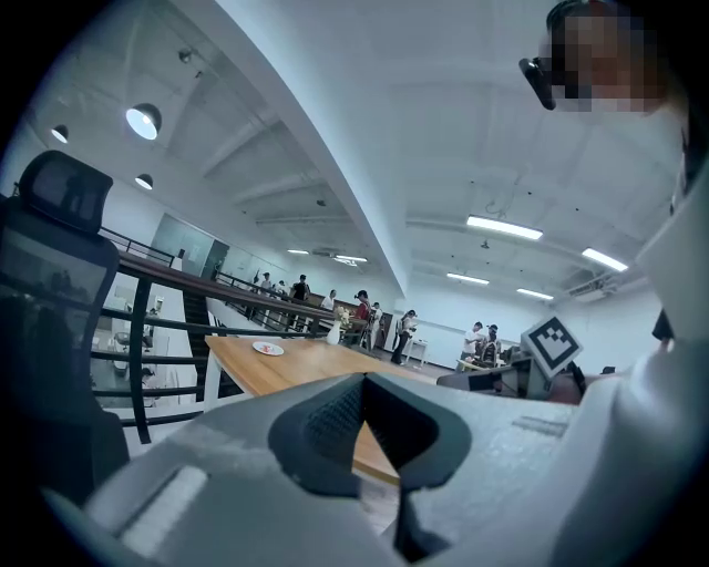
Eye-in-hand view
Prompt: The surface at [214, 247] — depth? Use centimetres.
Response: 499.6 centimetres

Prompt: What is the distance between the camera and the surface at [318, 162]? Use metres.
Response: 1.189 metres

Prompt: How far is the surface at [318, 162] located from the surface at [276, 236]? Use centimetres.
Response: 616.0 centimetres

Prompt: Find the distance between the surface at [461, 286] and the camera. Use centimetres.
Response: 508.1 centimetres

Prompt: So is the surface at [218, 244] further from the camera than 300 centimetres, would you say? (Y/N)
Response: Y

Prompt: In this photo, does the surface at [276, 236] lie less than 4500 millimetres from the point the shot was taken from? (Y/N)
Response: N

